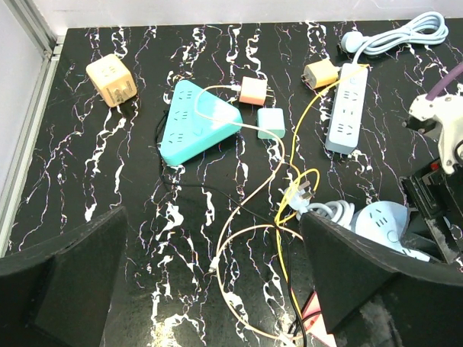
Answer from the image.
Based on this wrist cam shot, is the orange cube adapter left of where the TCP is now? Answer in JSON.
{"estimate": true}
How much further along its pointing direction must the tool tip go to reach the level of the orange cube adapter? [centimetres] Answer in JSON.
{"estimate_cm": 34.4}
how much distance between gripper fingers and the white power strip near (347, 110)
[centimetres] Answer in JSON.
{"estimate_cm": 41.1}
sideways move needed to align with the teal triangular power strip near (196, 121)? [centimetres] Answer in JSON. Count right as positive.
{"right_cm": -3.6}
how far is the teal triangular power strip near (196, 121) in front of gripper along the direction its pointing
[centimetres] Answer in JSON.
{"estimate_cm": 27.9}
